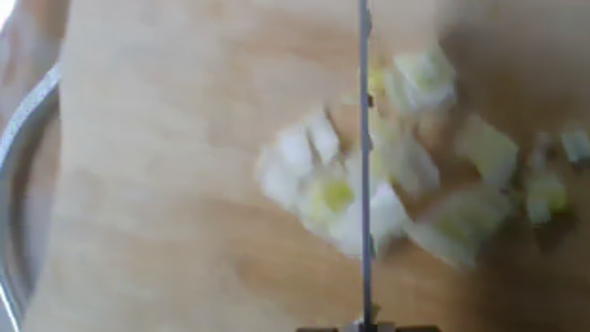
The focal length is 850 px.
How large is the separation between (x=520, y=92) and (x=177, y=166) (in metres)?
0.12

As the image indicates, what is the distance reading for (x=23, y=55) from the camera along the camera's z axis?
0.34 meters

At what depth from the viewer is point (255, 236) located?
0.31m

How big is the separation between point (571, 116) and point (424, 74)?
0.05m

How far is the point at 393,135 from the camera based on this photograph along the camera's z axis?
29.2 centimetres

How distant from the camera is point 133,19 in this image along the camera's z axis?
1.018ft

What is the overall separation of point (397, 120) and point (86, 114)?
114 mm

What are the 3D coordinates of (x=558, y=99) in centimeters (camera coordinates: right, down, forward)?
(8.8, -2.2, 28.0)

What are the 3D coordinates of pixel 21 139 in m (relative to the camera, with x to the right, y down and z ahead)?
(-0.105, -0.011, 0.347)

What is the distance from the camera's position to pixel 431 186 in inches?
11.49

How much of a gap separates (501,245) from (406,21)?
83 millimetres

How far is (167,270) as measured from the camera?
1.064ft

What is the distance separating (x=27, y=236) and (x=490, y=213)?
182 mm

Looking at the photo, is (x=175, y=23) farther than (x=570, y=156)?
Yes

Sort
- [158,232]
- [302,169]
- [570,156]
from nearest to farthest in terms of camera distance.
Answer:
[570,156] → [302,169] → [158,232]

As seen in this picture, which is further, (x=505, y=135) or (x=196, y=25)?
(x=196, y=25)

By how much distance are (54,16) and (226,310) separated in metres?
0.13

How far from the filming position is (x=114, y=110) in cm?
31.8

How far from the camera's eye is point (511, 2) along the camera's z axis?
28.1 centimetres

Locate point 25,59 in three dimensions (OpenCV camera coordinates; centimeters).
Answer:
(-10.3, -4.1, 34.1)

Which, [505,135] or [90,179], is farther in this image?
[90,179]

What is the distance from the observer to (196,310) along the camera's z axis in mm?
324

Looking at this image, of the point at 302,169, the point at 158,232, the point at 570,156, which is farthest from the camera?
the point at 158,232
